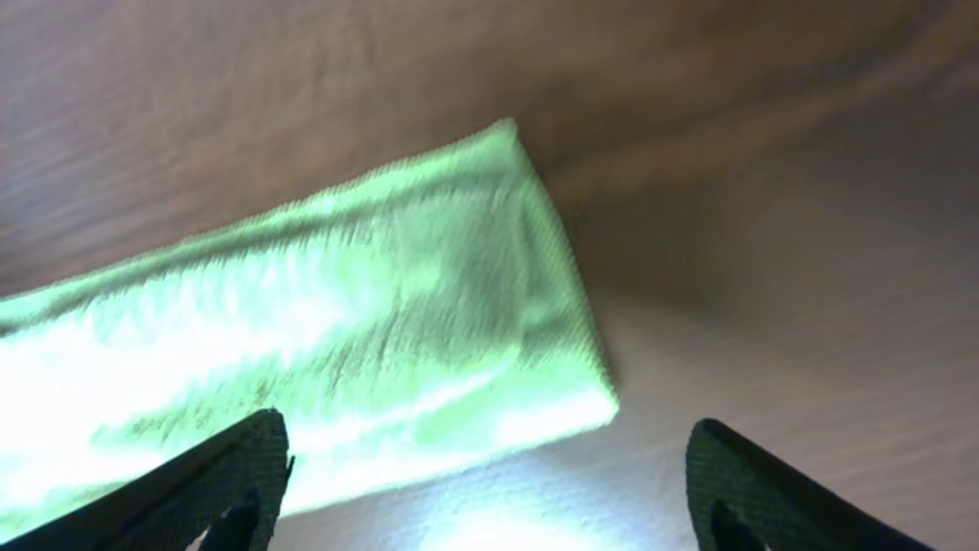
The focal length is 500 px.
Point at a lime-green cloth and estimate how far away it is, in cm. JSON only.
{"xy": [375, 311], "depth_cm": 17.4}
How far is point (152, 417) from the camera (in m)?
0.20
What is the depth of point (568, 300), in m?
0.16
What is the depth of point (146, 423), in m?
0.20
